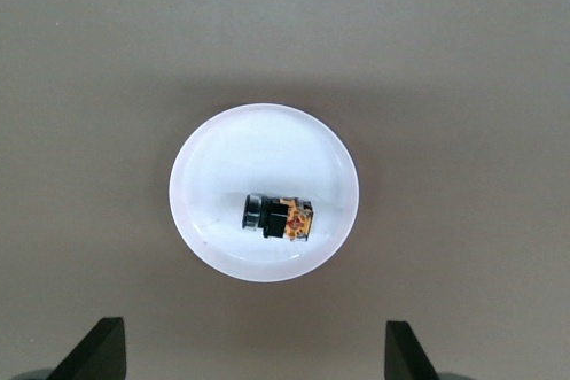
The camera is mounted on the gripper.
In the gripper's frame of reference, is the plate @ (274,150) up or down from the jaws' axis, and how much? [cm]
Up by 4.7 centimeters
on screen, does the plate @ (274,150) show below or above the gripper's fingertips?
Above
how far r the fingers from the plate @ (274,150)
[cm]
Roughly 28.8 centimeters
